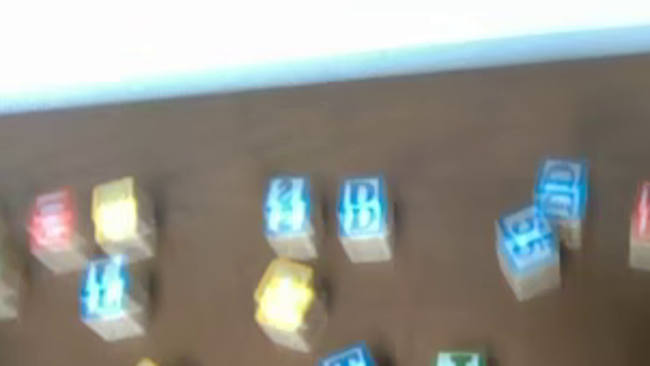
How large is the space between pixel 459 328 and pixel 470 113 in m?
0.19

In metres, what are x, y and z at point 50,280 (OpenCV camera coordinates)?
(-0.195, 0.073, 0.547)

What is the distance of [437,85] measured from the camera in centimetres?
56.4

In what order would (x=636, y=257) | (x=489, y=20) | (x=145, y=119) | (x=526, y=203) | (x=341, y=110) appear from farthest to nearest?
(x=145, y=119)
(x=341, y=110)
(x=489, y=20)
(x=526, y=203)
(x=636, y=257)

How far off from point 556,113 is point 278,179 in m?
0.21

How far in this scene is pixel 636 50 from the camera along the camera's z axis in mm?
527

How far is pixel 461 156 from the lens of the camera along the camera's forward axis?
0.51 m

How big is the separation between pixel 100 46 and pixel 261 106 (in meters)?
0.14

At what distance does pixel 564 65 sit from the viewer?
53.8 cm

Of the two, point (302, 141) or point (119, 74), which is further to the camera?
point (119, 74)

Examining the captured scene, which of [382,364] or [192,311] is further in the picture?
[192,311]

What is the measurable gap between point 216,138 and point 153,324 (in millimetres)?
169

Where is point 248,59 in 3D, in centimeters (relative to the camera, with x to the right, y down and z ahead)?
(-5.9, -10.0, 61.2)

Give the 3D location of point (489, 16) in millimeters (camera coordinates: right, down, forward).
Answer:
(126, -127, 534)

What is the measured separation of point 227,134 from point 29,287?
18.4 centimetres

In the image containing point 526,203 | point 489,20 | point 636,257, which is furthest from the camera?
point 489,20

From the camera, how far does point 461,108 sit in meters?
0.54

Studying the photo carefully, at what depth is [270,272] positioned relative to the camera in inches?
18.92

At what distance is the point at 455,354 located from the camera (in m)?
0.41

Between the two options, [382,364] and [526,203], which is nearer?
[382,364]

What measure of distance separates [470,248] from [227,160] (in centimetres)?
21.7

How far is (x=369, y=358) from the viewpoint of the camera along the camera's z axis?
392 mm

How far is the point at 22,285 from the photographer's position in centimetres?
54.4
